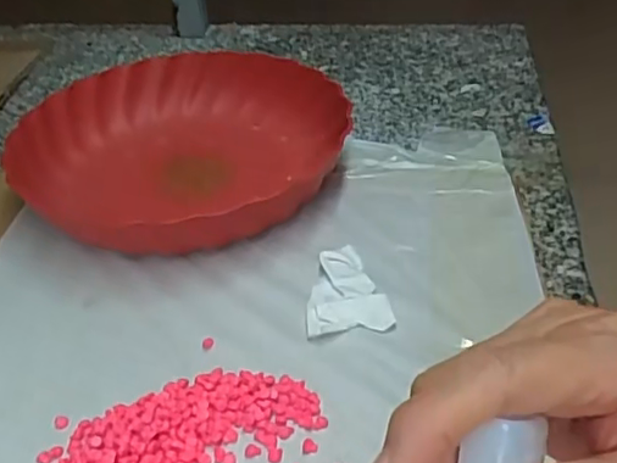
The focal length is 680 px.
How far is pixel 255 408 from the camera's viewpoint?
0.345 metres

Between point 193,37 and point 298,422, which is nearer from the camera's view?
point 298,422

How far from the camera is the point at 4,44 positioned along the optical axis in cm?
81.5

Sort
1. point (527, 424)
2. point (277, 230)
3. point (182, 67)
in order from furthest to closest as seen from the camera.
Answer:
point (182, 67), point (277, 230), point (527, 424)

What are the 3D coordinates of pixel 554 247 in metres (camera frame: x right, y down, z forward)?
(0.163, 0.011, 0.455)

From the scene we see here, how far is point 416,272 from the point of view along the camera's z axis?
0.429 meters

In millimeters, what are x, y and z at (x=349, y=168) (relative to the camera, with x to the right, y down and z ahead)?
(32, -49, 529)

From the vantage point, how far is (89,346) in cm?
39.5

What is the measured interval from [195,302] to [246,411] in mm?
94

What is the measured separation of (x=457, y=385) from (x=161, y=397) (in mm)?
213

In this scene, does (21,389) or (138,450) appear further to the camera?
(21,389)

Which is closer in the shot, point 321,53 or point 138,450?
point 138,450

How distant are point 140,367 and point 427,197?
0.233m

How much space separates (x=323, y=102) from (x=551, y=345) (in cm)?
38.3

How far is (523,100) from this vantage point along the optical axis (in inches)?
24.70

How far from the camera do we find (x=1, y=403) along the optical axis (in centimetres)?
36.9

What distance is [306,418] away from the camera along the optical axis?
34.3 cm

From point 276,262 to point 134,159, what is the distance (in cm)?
19.0

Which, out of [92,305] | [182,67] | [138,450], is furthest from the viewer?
[182,67]

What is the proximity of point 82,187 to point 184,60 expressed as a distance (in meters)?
0.153

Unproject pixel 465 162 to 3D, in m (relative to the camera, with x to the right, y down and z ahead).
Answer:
(0.122, -0.054, 0.531)

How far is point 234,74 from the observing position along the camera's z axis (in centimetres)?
59.1

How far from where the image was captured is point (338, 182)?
51.2cm
